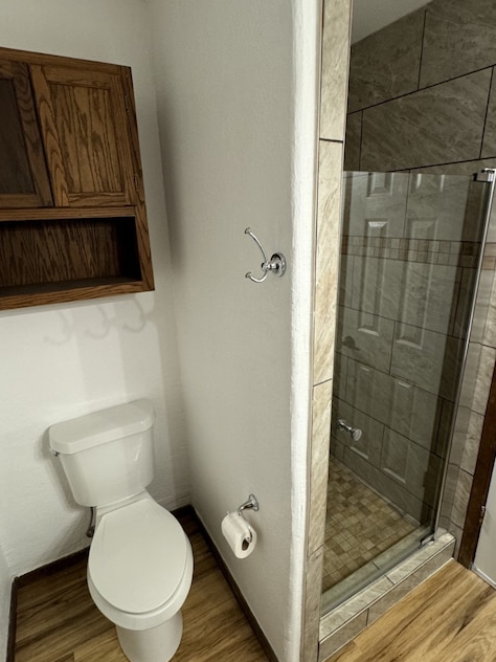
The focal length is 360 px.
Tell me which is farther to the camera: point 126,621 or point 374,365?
point 374,365

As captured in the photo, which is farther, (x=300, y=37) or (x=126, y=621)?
(x=126, y=621)

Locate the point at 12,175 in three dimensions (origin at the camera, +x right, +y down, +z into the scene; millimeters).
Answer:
(-727, -479, 1097)

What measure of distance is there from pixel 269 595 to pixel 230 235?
1.22 metres

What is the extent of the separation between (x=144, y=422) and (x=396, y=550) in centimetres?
126

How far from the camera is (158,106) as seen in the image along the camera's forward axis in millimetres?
1401

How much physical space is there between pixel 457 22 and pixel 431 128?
0.32 meters

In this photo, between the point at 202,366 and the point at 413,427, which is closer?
the point at 202,366

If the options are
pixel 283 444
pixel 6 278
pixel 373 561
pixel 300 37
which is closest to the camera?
pixel 300 37

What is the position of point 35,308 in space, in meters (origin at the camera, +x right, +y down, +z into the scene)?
(-0.83, -0.09, 1.40)

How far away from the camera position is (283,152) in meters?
0.77

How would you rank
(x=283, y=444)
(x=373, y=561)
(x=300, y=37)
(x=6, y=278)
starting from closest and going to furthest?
(x=300, y=37) < (x=283, y=444) < (x=6, y=278) < (x=373, y=561)

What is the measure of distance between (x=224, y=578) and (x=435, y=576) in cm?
95

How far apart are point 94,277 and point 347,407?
4.14ft

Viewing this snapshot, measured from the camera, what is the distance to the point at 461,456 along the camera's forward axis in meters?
1.56

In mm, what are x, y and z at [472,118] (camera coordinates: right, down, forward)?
(789, -747, 1283)

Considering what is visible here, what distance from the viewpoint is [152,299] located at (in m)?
1.61

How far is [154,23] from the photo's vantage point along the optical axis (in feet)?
4.28

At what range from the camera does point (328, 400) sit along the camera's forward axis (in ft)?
3.21

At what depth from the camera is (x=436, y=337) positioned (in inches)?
62.1

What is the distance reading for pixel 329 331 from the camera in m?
0.92

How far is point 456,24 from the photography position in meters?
1.27

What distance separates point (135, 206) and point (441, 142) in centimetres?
118
